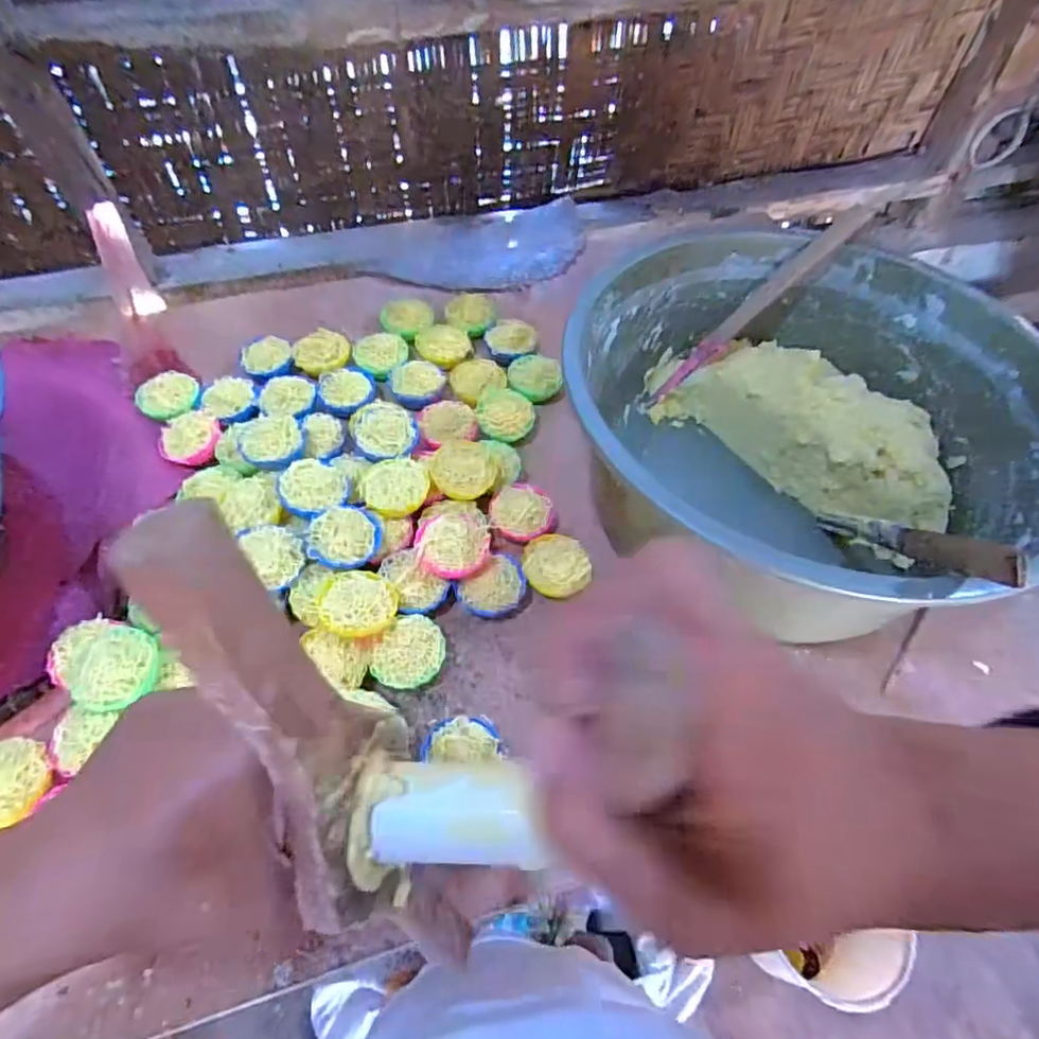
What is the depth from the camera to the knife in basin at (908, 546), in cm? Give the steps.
Edges: (823, 528), (1024, 568)
Actual size parallel to the image plane ≈ 15.8 cm
Size in the image = sqrt((1024 - 823)^2 + (568 - 528)^2) = 205 px
Focal length ≈ 610 px
Depth = focal length * actual size / size in the image = 610 * 15.8 / 205 = 47.0 cm
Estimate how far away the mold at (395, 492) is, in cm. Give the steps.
Edges: (359, 488), (430, 488)
Actual size parallel to the image plane ≈ 6.5 cm
Size in the image = 430 - 359 = 71 px
Depth = focal length * actual size / size in the image = 610 * 6.5 / 71 = 55.8 cm
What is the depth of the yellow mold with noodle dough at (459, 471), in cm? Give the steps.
Edges: (428, 471), (498, 471)
Actual size parallel to the image plane ≈ 6.7 cm
Size in the image = 498 - 428 = 70 px
Depth = focal length * actual size / size in the image = 610 * 6.7 / 70 = 58.4 cm
